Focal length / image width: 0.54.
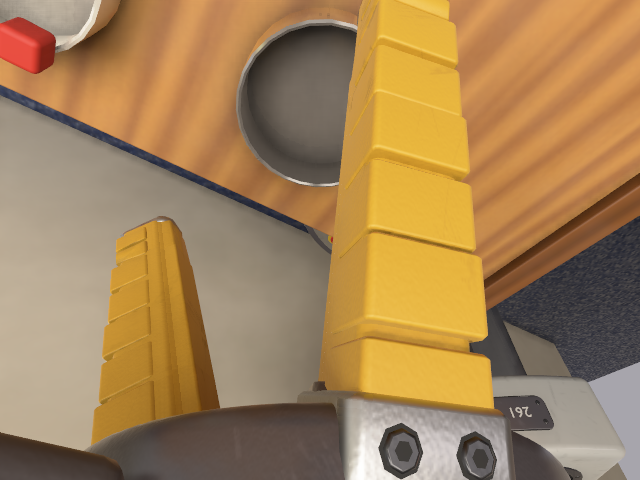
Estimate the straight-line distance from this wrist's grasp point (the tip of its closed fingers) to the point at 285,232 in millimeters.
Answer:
1106

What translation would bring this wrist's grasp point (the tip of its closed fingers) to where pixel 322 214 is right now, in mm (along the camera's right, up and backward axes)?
(3, 4, -145)

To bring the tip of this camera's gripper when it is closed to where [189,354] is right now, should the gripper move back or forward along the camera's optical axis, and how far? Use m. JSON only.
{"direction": "back", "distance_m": 0.048}

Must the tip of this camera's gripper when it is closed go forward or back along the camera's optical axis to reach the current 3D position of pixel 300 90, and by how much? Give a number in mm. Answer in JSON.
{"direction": "forward", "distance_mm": 74}

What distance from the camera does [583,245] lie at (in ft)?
0.97

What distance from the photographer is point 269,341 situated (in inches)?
36.31

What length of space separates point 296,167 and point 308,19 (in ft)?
0.30

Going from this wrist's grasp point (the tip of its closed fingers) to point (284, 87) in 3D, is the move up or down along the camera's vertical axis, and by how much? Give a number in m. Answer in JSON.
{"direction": "up", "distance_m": 0.075}

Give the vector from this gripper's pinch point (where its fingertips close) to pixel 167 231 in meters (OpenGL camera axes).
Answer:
(-0.057, -0.013, 0.004)

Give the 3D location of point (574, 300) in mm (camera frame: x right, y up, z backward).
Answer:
(1151, -274, -1603)

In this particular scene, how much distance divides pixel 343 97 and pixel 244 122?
6.2 cm

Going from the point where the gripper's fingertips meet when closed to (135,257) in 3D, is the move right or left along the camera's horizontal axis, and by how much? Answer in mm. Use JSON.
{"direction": "left", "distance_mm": 64}

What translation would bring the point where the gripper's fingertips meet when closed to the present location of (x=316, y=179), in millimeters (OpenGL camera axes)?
(-1, 23, -95)

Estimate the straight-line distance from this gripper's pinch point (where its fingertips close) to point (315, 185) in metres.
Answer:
0.09

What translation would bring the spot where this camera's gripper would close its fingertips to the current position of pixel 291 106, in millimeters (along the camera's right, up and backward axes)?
(-17, 67, -81)

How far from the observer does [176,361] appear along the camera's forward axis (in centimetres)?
9.1

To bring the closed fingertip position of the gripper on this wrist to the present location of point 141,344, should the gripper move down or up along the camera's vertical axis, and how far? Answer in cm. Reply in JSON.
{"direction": "down", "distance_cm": 4.5}

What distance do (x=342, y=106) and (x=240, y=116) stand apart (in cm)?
6.4

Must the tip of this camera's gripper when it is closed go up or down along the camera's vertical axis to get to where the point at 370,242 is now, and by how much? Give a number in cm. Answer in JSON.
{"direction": "down", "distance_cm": 1.7}

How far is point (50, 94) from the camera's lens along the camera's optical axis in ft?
0.71
